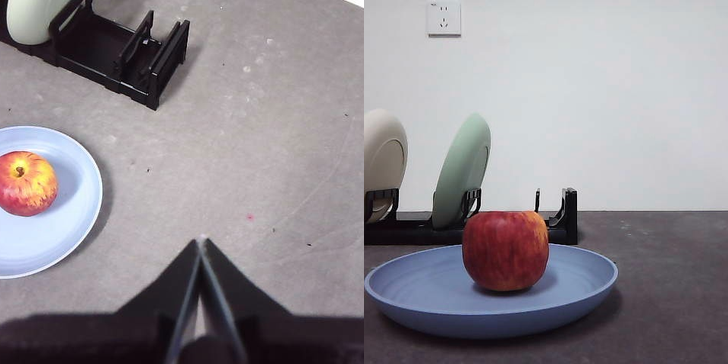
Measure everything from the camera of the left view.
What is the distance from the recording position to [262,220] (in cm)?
48.4

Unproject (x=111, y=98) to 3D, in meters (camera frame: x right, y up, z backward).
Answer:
(-0.109, 0.129, -0.539)

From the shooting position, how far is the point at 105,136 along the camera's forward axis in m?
0.51

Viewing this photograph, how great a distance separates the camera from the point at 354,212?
0.50m

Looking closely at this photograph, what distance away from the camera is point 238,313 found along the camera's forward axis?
3.06 inches

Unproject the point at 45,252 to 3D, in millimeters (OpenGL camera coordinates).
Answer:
(-166, -86, -434)

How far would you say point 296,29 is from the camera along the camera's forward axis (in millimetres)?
646

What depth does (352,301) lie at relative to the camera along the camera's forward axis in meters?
0.45

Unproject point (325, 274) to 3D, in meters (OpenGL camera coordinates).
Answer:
(0.196, -0.126, -0.462)

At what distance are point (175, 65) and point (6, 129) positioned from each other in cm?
26.5

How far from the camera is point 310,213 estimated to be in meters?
0.50

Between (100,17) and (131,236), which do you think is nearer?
(131,236)

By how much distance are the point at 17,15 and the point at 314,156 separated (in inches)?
18.25

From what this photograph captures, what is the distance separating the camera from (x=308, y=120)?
0.56 metres

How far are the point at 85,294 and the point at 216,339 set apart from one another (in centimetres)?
36.6

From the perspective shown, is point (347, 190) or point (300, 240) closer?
point (300, 240)

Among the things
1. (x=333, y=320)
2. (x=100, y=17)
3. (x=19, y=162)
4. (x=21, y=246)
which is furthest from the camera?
(x=100, y=17)

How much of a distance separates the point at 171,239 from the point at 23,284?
18.4cm

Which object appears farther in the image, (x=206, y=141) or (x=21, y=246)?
(x=206, y=141)

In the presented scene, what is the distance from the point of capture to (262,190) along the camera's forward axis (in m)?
0.50

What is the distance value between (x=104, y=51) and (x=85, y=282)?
0.36m

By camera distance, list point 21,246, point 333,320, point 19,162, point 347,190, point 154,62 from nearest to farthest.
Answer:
1. point 333,320
2. point 19,162
3. point 21,246
4. point 154,62
5. point 347,190

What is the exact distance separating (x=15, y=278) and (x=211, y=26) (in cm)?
51.2
